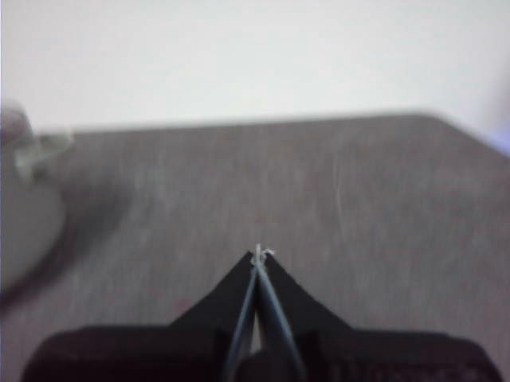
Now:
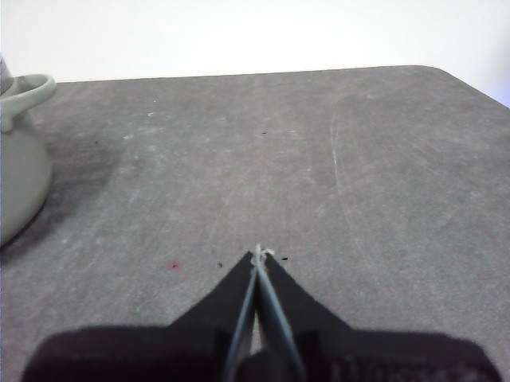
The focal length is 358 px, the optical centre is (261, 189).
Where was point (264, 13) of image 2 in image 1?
[268, 68]
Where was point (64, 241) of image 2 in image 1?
[76, 283]
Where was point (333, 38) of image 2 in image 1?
[333, 89]
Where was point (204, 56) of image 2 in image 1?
[212, 107]
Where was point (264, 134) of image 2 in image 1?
[269, 178]
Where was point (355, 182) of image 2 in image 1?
[358, 223]
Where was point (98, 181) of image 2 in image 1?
[110, 224]
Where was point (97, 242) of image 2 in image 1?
[108, 283]
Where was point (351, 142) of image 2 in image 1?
[353, 184]
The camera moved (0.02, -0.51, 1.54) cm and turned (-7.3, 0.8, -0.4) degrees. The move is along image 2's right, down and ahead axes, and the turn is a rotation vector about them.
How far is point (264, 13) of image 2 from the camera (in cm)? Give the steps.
In image 1: (268, 68)
Lens distortion: small
Without the rotation = (268, 68) rotated by (7.3, -0.8, 0.4) degrees = (264, 15)
Disparity in y = 15 - 13 = 2 px, too small to triangulate
Depth ≈ 66.9 cm
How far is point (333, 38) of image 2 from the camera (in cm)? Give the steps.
In image 1: (333, 89)
Lens distortion: small
Without the rotation = (333, 89) rotated by (7.3, -0.8, 0.4) degrees = (332, 39)
Disparity in x = 332 - 333 = -1 px, too small to triangulate
Depth ≈ 70.2 cm
